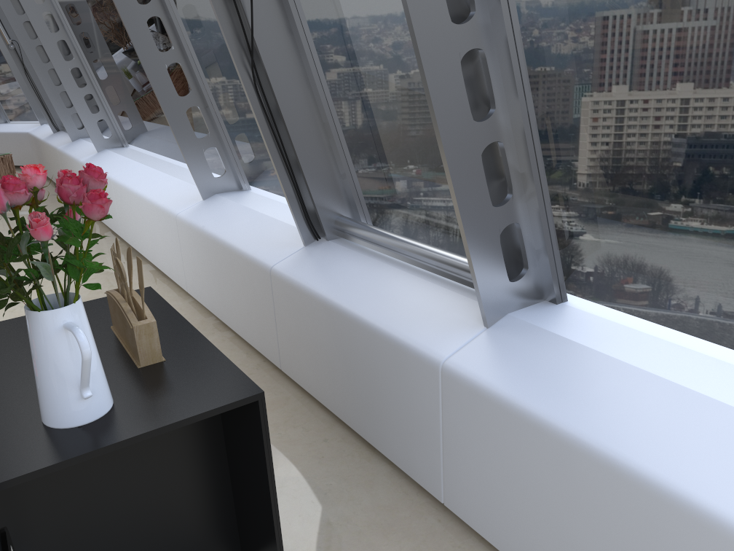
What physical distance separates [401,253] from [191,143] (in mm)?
2198

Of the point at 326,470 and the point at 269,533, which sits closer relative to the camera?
the point at 269,533

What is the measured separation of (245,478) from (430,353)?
756 mm

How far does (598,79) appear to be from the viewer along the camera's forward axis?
1751mm

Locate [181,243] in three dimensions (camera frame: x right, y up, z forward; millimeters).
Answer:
(-1297, 222, 4524)

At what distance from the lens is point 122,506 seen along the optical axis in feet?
6.00

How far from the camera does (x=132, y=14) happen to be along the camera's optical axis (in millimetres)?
4018

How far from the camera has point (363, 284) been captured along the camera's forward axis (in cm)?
281

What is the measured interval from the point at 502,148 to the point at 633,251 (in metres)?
0.52

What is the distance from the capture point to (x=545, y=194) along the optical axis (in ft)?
7.05

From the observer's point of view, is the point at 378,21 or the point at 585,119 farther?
the point at 378,21

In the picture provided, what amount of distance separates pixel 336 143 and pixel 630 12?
68.6 inches

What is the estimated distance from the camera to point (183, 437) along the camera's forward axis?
74.1 inches

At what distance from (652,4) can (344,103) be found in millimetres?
1612

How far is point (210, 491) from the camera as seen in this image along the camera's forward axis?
1979 millimetres

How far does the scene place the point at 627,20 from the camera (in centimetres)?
159

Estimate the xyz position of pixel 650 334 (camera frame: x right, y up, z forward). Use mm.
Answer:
(910, -188, 2069)

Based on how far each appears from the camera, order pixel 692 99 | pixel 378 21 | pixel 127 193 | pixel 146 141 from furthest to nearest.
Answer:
pixel 146 141
pixel 127 193
pixel 378 21
pixel 692 99

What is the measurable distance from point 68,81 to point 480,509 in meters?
6.70

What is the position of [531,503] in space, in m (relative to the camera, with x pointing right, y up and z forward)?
(0.49, -0.69, 1.94)

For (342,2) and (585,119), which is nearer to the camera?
(585,119)

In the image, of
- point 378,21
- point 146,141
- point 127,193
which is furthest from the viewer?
point 146,141

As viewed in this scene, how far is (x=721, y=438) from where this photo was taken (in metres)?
1.58
